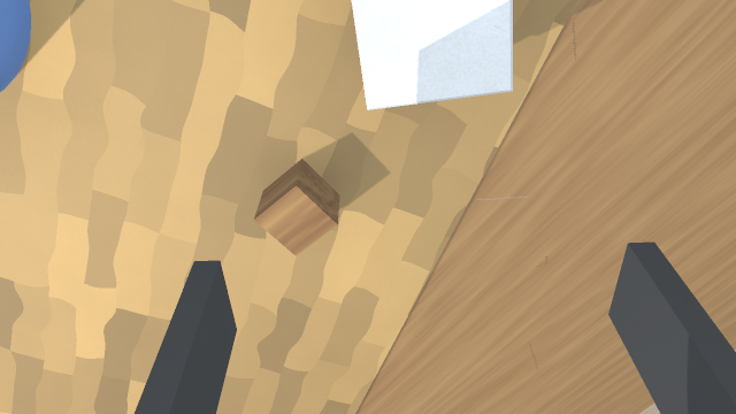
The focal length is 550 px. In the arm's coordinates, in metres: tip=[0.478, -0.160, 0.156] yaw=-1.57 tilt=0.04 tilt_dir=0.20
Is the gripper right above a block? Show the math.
Block: at (298, 208)
Going straight down, the gripper lands at: (401, 136)
Gap right in the picture: about -0.037 m
Gap up in the picture: about -0.017 m
Picture right, in the arm's axes = (cos(yaw), sin(yaw)) = (cos(-1.57), sin(-1.57)) = (0.001, -1.000)
Picture up, in the arm's axes = (-sin(yaw), cos(yaw)) = (1.000, 0.001)
Move = gap right * picture right + gap up * picture up = -0.037 * (0.001, -1.000) + (-0.017) * (1.000, 0.001) = (-0.017, 0.037) m
Goal = tip + move = (0.478, -0.160) + (-0.017, 0.037) = (0.461, -0.123) m
Length of the move = sqrt((-0.017)^2 + 0.037^2) = 0.041 m
Lined up (within 0.02 m)? 0.041 >= 0.02, so no
